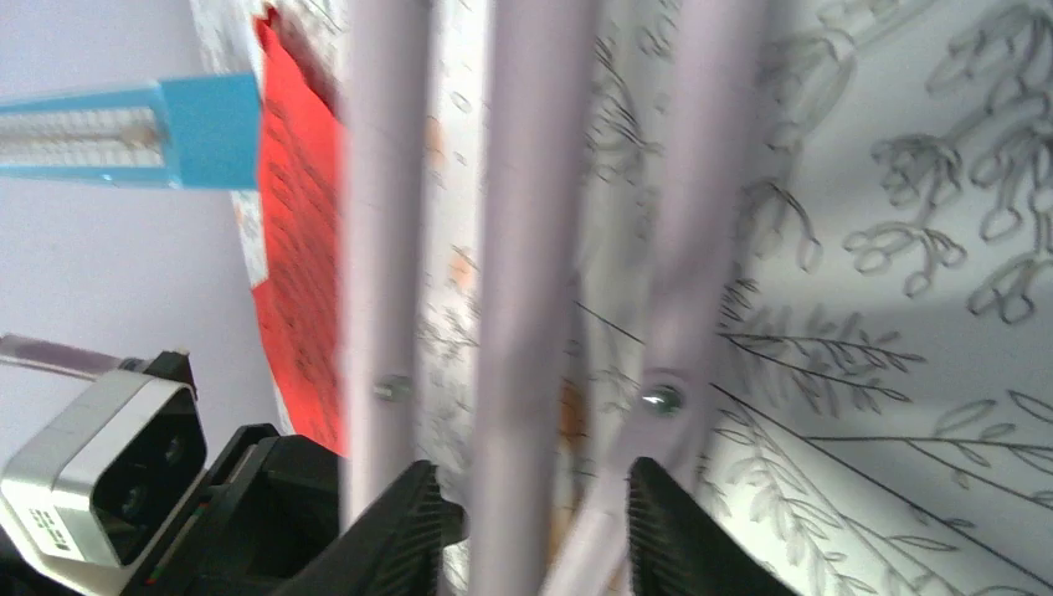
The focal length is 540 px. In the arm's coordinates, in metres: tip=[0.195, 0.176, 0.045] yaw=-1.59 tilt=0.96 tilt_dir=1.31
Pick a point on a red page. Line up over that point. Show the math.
Red page: at (294, 297)
Going straight down, the gripper lands at: (686, 430)
Offset right in the image ≈ -0.373 m
Offset up in the image ≈ -0.038 m (measured parallel to the ground, though from here the point appears above the landing spot)
Image right, in the arm's axes = (cos(yaw), sin(yaw)) = (cos(-1.59), sin(-1.59)) = (-0.019, -1.000)
Image up, in the arm's axes = (-sin(yaw), cos(yaw)) = (1.000, -0.019)
Move = offset right · image right + offset up · image up = -0.373 · (-0.019, -1.000) + (-0.038) · (1.000, -0.019) = (-0.031, 0.374) m
Goal = tip + move = (0.195, 0.176) + (-0.031, 0.374) = (0.164, 0.550) m
Length of the move = √((-0.031)² + 0.374²) = 0.375 m
Already lined up (within 0.02 m)? 0.375 ≥ 0.02, so no
